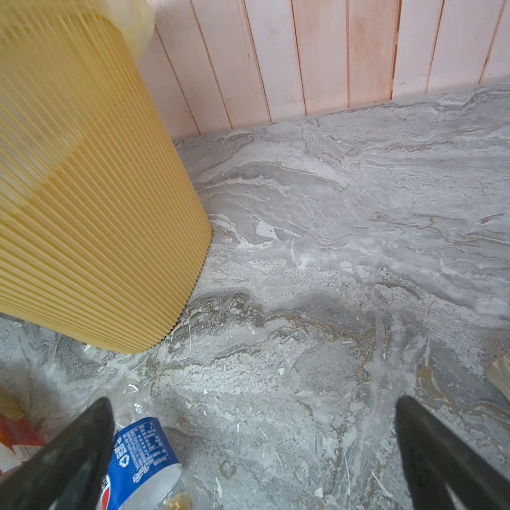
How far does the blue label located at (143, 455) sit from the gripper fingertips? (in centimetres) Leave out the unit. 16.9
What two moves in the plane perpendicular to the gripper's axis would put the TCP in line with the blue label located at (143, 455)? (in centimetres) left by 7.9; down by 13.6
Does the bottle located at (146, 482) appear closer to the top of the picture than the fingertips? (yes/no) No.
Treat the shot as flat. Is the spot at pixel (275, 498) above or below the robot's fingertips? Below.
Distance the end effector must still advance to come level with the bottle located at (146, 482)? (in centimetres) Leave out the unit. 4.9
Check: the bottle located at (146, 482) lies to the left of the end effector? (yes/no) Yes.
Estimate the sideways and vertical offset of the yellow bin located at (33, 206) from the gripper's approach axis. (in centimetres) left by 13.0; up by 3.2
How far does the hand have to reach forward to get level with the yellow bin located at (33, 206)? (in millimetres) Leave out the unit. 104
